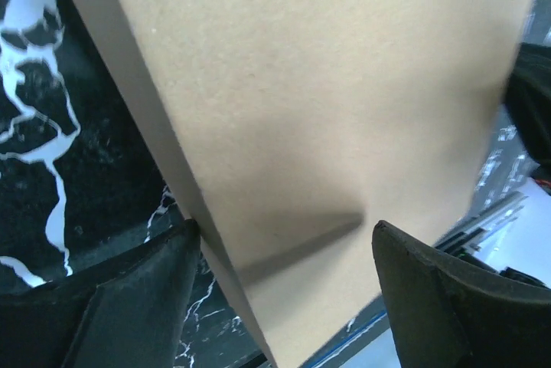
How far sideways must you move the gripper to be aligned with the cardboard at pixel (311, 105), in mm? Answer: Right: 9 millimeters.
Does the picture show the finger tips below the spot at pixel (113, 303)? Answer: No.
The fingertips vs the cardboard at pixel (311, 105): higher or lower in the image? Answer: Lower.
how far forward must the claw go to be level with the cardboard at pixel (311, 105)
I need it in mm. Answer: Roughly 5 millimeters.
